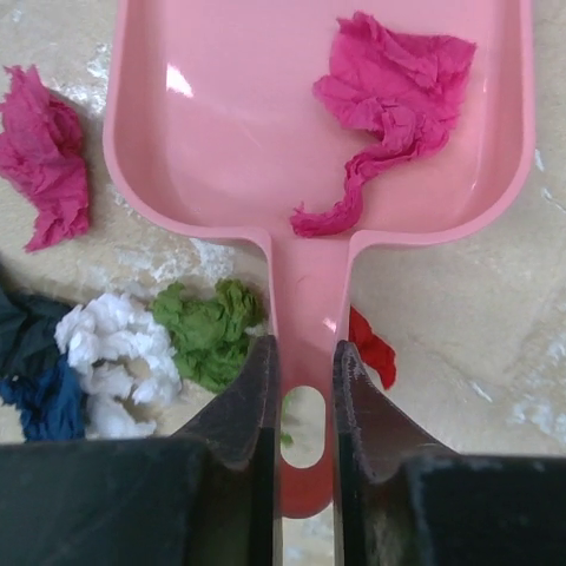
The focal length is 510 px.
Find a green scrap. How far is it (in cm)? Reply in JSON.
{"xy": [205, 323], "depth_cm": 19.9}
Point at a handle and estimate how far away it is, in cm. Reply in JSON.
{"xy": [309, 262], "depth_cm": 16.2}
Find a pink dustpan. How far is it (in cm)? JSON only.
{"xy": [229, 150], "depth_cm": 20.2}
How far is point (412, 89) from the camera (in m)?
0.193
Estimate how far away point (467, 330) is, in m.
0.216
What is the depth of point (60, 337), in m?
0.194
